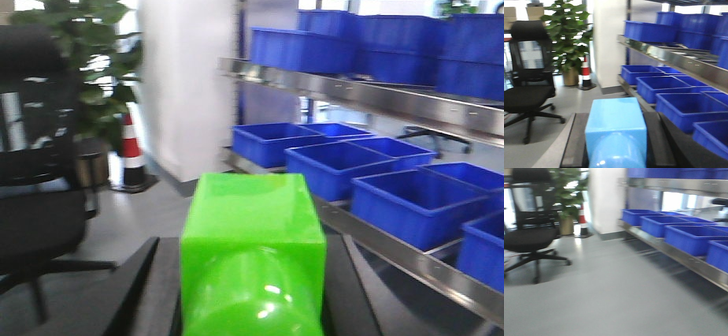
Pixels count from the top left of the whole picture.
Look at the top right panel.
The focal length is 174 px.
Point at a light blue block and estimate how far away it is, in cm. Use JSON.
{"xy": [614, 112], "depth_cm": 9.9}
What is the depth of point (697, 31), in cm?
156.4
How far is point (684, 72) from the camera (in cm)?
106.5
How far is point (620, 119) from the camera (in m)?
0.093
